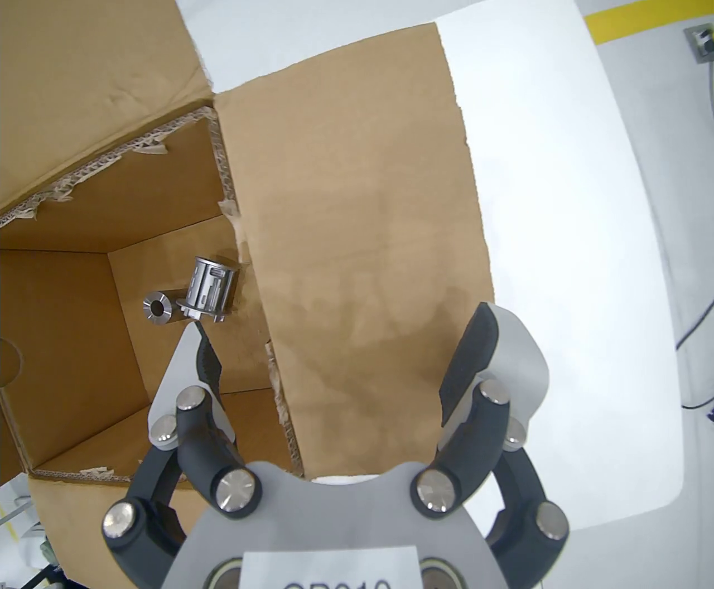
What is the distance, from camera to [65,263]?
0.30m

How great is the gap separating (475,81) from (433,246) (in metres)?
0.24

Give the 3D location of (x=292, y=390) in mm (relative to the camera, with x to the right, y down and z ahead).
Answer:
(-33, 54, 160)

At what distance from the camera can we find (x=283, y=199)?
0.14 m

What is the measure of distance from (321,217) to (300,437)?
129 millimetres

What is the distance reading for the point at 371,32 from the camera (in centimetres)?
27.2

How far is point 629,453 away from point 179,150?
0.51 metres

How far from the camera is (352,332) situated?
150 mm

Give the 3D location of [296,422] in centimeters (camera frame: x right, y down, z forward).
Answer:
(-3.1, 7.4, 16.3)

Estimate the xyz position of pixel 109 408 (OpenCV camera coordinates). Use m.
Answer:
(-0.302, 0.136, 0.334)

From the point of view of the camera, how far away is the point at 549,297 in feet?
0.89

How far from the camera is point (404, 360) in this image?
0.15 metres

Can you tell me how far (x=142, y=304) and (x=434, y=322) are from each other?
0.39 m

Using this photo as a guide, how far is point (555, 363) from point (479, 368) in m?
0.27

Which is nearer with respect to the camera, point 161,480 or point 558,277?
point 161,480

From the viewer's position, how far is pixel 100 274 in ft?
1.13

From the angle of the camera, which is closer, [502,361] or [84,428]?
[502,361]

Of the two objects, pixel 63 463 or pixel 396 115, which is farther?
pixel 63 463

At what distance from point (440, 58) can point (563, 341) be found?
287 mm

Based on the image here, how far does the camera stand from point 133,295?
0.36m

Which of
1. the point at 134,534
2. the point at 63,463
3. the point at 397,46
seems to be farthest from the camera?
the point at 63,463

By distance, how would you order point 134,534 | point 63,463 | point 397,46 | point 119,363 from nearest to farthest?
point 134,534 → point 397,46 → point 63,463 → point 119,363

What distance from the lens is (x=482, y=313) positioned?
9.6cm
